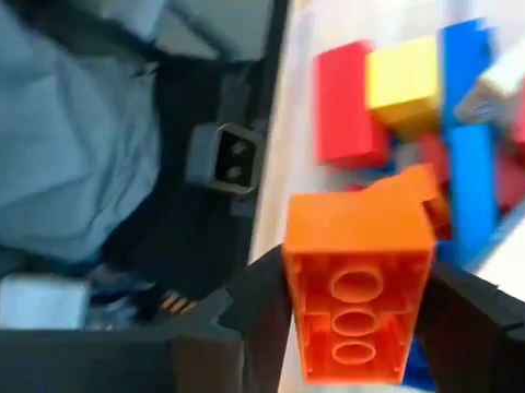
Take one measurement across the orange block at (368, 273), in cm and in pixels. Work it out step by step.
Real size ≈ 3.3 cm
Edges: (284, 273), (430, 273)
Size in the image = 430 - 284 = 146 px
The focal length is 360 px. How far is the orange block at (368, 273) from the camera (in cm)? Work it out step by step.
Distance = focal length × real size / size in the image = 360 × 3.3 / 146 = 8.1 cm
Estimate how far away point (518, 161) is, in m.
0.152
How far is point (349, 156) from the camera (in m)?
0.185
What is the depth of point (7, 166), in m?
0.450
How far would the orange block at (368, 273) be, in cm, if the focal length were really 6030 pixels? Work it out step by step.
Distance = focal length × real size / size in the image = 6030 × 3.3 / 146 = 136.3 cm
